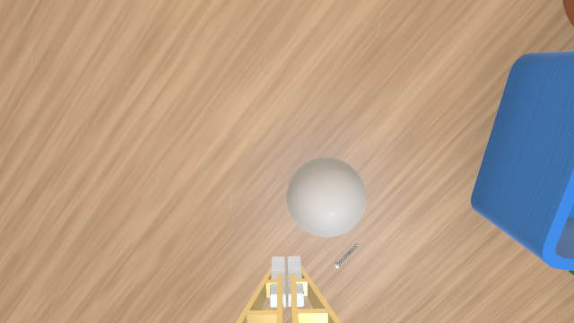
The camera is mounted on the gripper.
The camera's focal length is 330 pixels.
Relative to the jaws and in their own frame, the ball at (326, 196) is 2.6 cm right, 2.5 cm up and 3.3 cm forward.
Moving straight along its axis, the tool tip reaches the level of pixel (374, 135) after 8.8 cm.
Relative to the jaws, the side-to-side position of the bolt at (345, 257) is 5.2 cm right.
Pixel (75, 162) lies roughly 18.5 cm from the fingertips.
